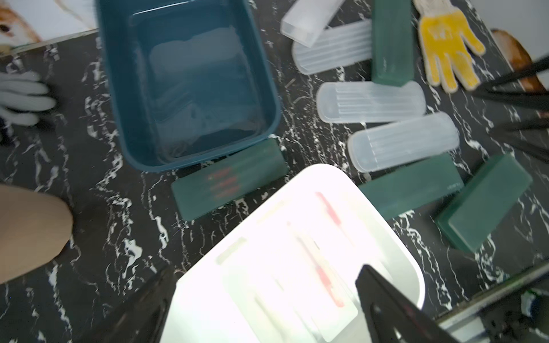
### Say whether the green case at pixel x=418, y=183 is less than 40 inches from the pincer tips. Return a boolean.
true

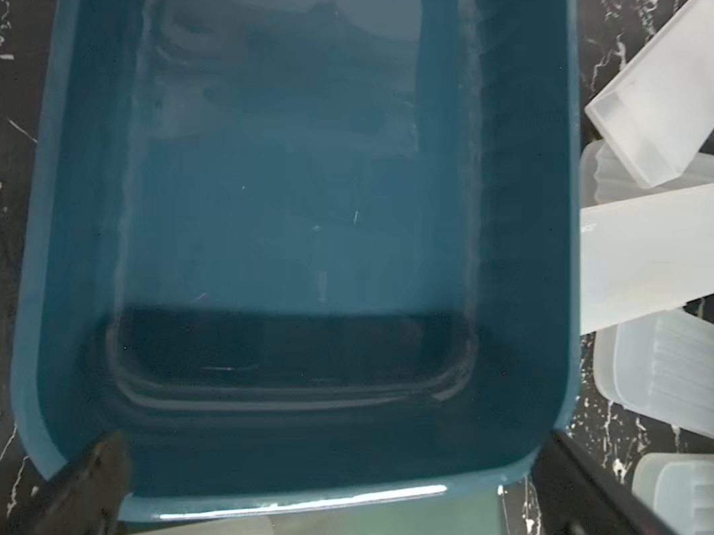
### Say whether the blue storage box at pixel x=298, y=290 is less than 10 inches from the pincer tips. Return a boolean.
true

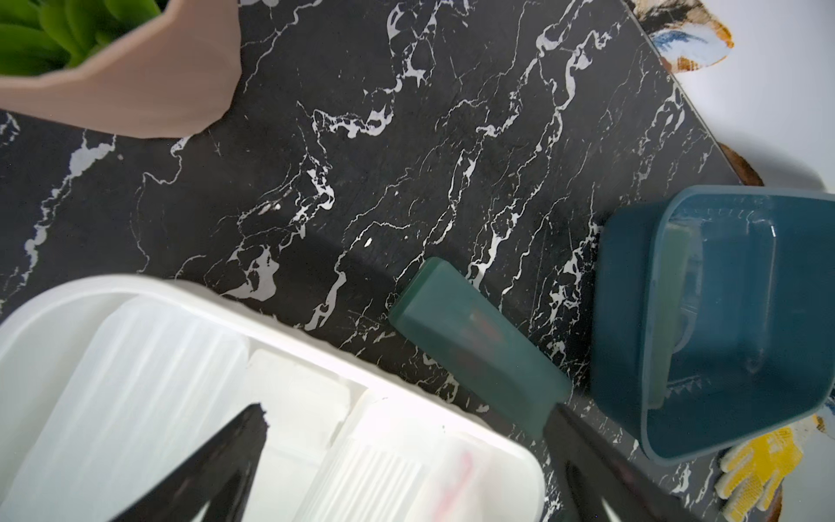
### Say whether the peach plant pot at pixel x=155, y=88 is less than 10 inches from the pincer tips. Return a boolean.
true

